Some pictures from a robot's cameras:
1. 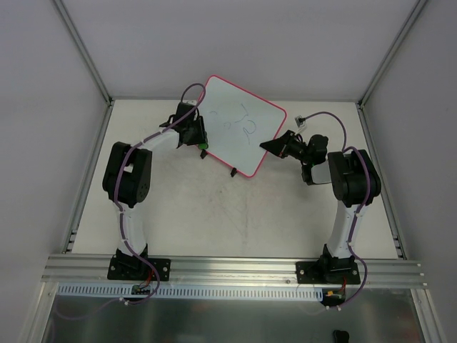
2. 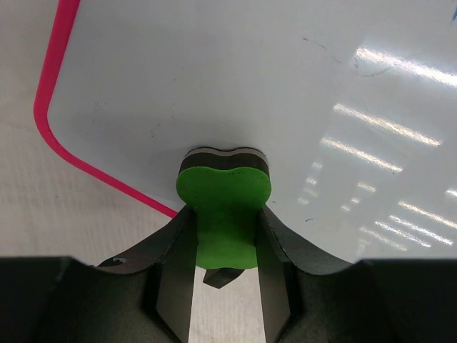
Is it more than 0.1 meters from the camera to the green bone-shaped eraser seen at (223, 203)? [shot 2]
Yes

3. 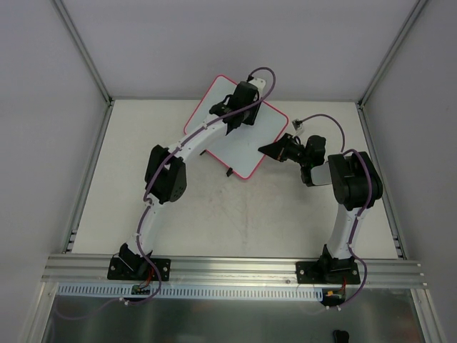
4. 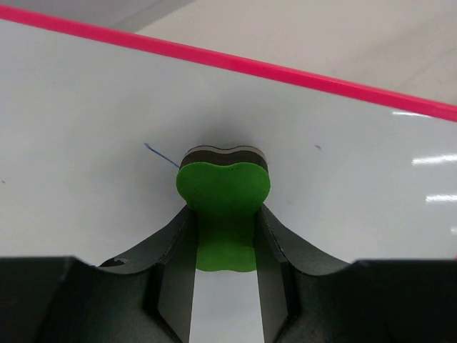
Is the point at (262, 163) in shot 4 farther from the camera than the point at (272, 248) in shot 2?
Yes

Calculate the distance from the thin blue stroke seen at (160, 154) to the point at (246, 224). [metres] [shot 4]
0.056 meters

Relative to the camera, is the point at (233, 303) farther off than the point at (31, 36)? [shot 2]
Yes

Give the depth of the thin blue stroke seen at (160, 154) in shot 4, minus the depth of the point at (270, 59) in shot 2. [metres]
0.029 meters

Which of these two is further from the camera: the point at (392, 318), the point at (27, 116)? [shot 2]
The point at (27, 116)

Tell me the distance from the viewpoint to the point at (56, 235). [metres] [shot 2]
0.167 meters

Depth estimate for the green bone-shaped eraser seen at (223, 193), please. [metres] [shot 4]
0.123 meters

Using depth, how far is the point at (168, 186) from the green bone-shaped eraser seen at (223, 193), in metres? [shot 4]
0.040 meters

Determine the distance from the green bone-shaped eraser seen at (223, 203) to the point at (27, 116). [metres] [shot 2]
0.120 meters

